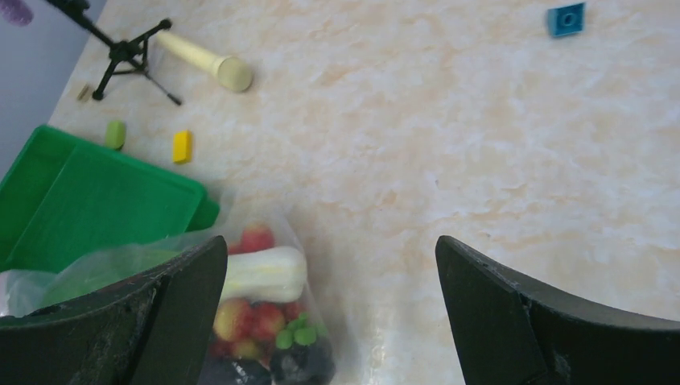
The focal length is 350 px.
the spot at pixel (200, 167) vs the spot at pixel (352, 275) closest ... the spot at pixel (352, 275)
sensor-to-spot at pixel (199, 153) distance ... 52.7 centimeters
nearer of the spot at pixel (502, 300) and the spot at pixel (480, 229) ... the spot at pixel (502, 300)
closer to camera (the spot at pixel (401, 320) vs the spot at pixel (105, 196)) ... the spot at pixel (401, 320)
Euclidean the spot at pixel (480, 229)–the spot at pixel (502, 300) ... 31.1 centimeters
